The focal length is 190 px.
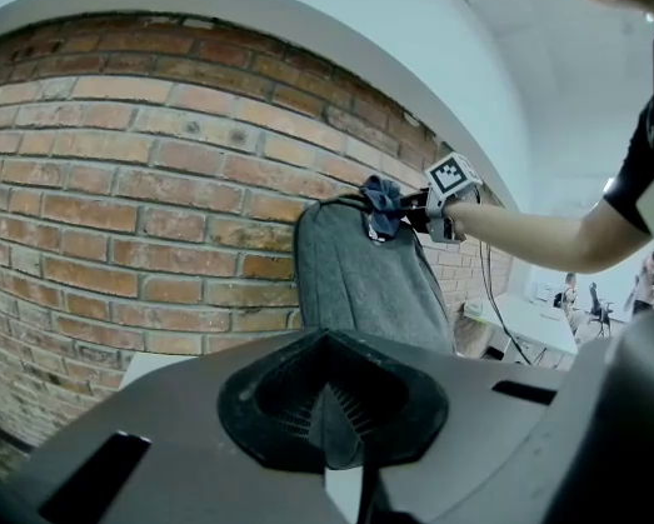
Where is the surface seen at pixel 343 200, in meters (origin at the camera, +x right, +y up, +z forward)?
(0.032, 0.117, 0.345)

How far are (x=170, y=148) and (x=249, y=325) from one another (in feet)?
1.214

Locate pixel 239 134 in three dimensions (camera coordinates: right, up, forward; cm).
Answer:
(-16.1, 23.0, 27.6)

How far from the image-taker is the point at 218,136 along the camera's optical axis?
26.1 cm

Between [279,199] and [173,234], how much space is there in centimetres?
20.5

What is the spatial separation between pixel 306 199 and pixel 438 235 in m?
0.273

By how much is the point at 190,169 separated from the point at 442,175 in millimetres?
443

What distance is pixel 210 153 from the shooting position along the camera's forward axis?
0.263 metres

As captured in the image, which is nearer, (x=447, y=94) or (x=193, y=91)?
(x=193, y=91)

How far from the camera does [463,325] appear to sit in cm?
99.0

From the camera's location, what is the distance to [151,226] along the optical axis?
246mm

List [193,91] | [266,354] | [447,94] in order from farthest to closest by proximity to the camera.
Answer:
[447,94], [193,91], [266,354]

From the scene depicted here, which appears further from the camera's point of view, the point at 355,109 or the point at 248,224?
the point at 355,109

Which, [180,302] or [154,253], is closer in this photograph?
[154,253]

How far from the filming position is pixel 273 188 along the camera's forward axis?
0.333 metres

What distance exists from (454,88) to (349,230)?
0.485 metres

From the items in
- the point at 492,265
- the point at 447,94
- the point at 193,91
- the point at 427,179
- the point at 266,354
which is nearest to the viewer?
the point at 266,354

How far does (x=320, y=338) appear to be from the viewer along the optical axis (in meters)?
0.105

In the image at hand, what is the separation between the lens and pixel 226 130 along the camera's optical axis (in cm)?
26.4

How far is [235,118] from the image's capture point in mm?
264

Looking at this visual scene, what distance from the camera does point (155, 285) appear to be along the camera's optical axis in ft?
0.880

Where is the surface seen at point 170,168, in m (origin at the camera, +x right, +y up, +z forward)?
(-0.266, 0.152, 0.237)

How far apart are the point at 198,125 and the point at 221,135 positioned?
0.157 ft
